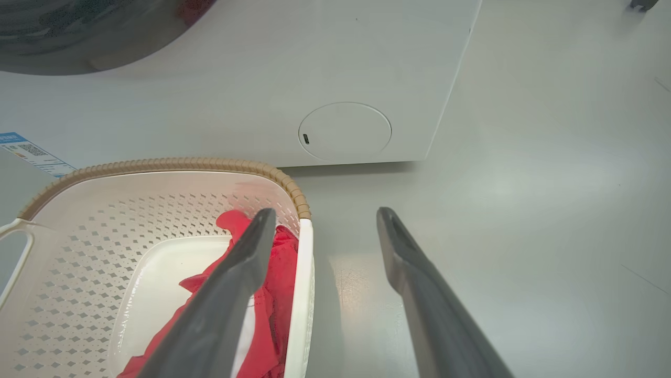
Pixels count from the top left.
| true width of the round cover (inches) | 4.5 |
